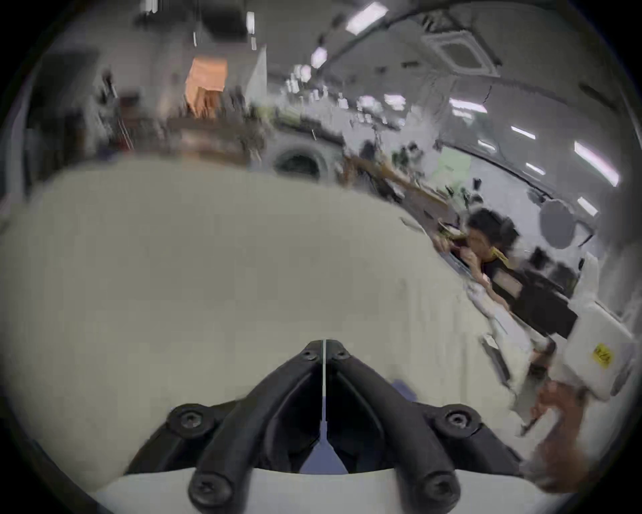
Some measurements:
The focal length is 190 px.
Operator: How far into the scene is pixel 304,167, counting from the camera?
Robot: ~55.9 in
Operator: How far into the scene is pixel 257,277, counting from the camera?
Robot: ~13.0 in
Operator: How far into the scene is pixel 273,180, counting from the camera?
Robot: ~31.1 in
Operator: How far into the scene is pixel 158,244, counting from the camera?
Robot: ~11.2 in
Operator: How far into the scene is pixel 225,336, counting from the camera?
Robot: ~8.9 in
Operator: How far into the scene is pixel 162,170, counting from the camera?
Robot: ~20.7 in
